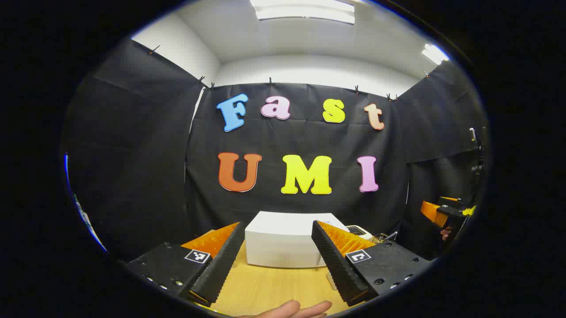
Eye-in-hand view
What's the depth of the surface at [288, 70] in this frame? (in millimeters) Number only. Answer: 1409
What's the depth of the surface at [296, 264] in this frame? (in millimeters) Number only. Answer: 417
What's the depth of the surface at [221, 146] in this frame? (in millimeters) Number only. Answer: 921
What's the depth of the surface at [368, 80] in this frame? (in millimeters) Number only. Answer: 1049
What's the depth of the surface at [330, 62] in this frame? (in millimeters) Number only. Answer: 1222
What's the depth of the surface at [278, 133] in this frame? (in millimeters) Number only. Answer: 963
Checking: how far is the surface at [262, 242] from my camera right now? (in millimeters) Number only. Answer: 422
